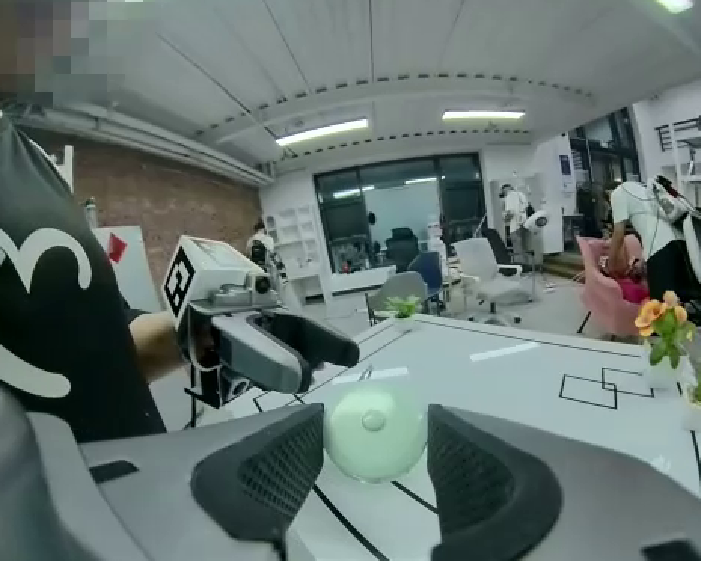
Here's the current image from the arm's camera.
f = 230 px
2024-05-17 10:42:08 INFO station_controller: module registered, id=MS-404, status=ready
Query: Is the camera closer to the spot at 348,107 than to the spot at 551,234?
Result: Yep.
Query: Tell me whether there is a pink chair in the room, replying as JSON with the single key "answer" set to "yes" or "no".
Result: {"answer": "yes"}
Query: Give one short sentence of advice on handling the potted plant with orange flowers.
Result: Hold it by its pot and keep it upright so the flowers aren't crushed.
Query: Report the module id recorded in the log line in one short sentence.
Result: The module id is MS-404.
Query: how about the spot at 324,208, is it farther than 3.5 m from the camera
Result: Yep.
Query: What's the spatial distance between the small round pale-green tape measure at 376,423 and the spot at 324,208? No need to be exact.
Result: 5.1 m.
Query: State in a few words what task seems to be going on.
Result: Gripping a small object above a table
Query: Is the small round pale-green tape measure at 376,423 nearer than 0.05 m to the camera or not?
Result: Nope.
